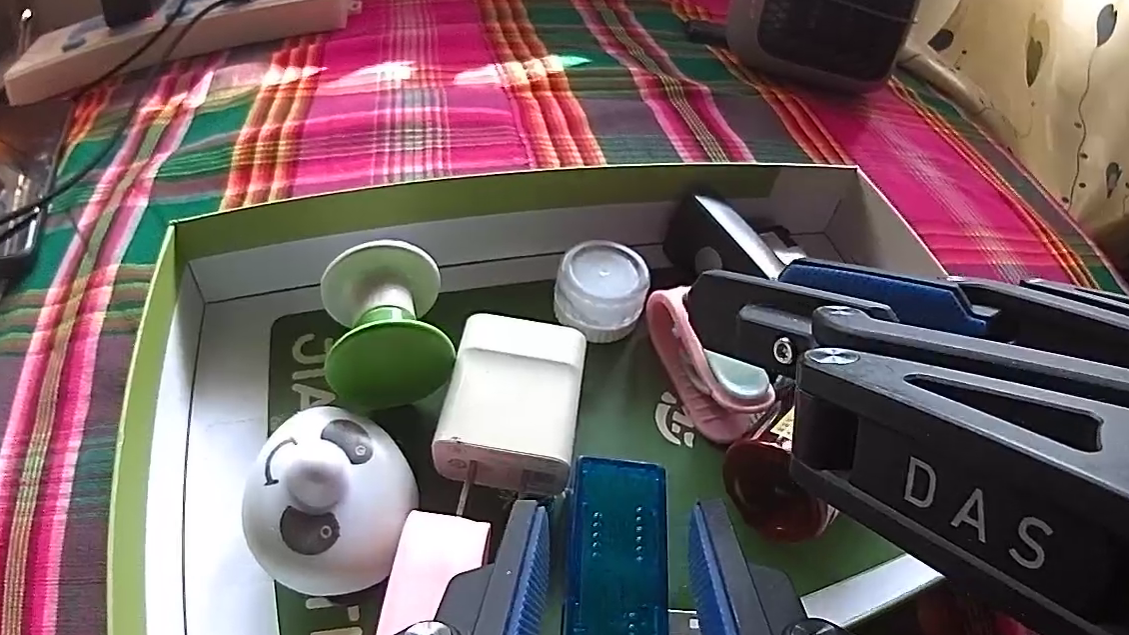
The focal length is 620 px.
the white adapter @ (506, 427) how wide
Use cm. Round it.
3 cm
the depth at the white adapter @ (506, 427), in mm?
138 mm
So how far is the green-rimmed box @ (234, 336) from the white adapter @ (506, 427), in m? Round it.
0.10 m
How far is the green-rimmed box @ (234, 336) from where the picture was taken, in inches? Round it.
6 in
